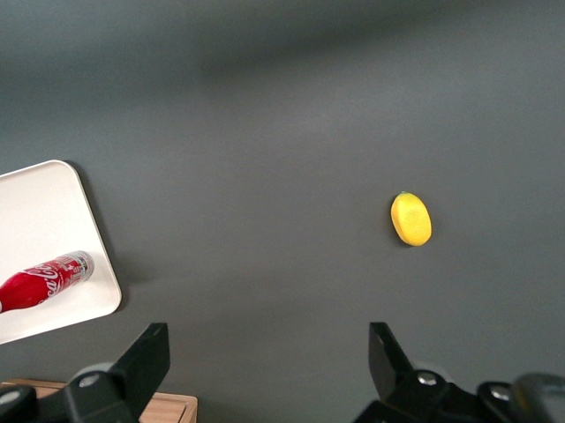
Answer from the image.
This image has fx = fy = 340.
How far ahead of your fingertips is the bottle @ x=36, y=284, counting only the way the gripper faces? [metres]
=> around 0.241 m
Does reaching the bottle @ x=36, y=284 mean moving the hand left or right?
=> left
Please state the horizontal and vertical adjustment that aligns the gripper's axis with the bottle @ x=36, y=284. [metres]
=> 0.291 m to the left, 0.065 m down
